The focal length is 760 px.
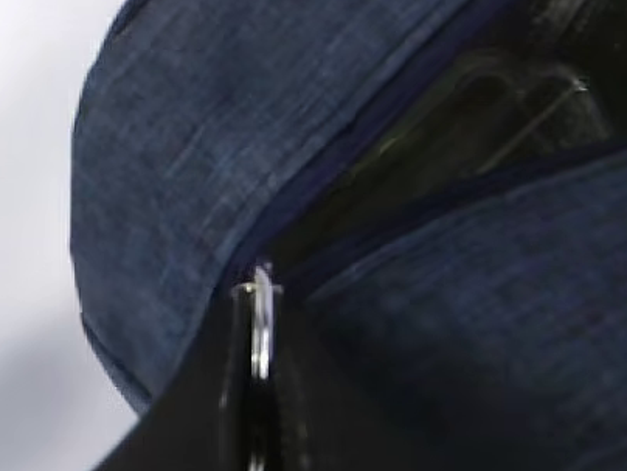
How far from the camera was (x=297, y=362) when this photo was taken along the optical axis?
0.10 m

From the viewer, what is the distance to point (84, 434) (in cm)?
29.9

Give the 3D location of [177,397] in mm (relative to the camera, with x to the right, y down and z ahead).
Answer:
(-16, 18, 88)

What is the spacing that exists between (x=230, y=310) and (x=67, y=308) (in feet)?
0.76

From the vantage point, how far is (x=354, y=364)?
12.0 cm

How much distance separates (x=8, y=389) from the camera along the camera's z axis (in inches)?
12.05

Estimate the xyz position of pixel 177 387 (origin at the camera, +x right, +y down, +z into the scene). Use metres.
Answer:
(-0.016, 0.018, 0.090)

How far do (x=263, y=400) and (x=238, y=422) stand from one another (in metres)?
0.02

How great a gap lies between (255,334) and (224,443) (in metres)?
0.03

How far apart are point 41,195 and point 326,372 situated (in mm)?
284

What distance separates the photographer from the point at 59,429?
30.0 cm

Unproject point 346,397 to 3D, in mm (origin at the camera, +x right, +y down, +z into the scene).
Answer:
(4, 18, 89)

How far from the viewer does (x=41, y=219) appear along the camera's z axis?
0.34 metres

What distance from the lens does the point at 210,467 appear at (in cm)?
7.5

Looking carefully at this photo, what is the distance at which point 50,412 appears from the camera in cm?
30.2

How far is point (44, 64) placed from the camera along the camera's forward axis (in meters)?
0.38
